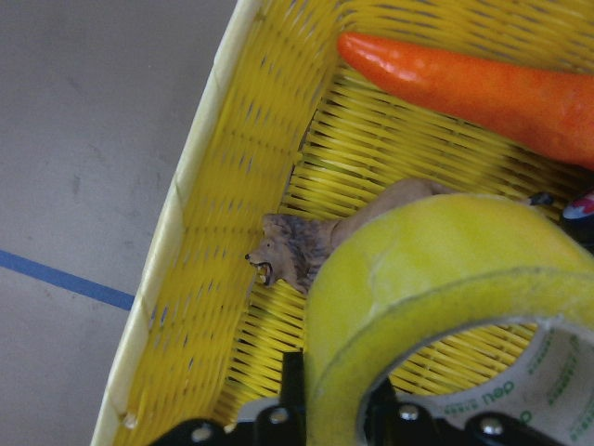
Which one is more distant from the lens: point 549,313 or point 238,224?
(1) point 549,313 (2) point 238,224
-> 2
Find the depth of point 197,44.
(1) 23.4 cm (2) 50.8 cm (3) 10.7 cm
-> 1
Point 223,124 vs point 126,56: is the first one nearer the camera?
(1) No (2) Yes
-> 2
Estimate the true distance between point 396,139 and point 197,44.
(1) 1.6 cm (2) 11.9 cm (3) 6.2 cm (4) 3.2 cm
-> 2
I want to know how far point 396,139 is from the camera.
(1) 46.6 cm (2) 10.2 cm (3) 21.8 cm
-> 3
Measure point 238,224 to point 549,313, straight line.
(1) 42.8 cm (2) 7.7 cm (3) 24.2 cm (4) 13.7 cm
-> 4
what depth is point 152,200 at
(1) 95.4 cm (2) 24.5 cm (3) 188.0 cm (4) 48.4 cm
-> 2
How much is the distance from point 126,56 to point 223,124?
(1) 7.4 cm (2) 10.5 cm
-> 2
